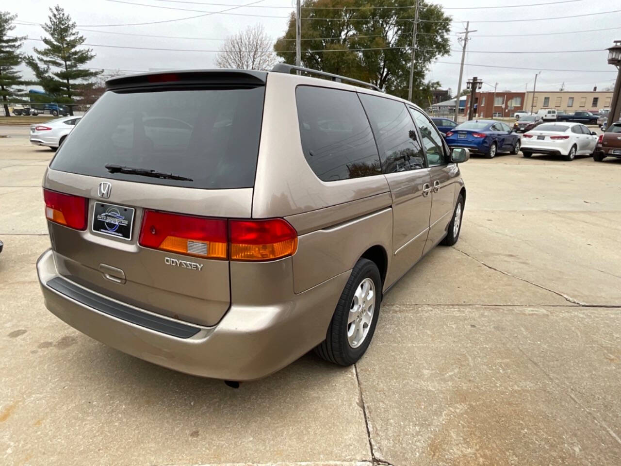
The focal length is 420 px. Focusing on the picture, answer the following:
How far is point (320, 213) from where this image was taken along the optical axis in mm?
2066

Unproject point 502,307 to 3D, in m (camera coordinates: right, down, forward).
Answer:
(1.70, 0.66, 3.70)

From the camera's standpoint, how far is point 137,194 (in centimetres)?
195

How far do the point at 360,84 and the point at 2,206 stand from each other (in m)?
6.27

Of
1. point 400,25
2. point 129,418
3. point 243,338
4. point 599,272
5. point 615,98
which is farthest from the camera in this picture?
point 400,25

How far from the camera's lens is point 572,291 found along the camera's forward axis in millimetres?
4082

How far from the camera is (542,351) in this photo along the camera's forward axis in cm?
300

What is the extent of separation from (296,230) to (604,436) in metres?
1.97

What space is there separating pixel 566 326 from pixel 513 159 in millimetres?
15160

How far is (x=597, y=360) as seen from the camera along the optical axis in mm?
2896

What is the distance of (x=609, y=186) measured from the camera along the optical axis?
10703 mm

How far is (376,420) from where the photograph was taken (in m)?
2.25

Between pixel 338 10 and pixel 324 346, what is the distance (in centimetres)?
4221

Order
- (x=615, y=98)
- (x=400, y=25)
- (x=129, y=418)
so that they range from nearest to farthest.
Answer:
(x=129, y=418)
(x=615, y=98)
(x=400, y=25)

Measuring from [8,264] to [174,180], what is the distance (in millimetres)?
3429

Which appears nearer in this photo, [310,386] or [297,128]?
[297,128]

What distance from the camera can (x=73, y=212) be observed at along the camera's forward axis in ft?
7.34

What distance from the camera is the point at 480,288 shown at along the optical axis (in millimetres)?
4086

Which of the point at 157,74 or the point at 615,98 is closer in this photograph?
the point at 157,74

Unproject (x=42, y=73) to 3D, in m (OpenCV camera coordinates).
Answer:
(-30.32, -18.11, 47.12)

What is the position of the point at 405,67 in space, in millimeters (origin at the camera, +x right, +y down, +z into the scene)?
(9193, -16059, 40312)

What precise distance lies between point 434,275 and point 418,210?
3.86 feet

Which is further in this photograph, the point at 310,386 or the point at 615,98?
the point at 615,98
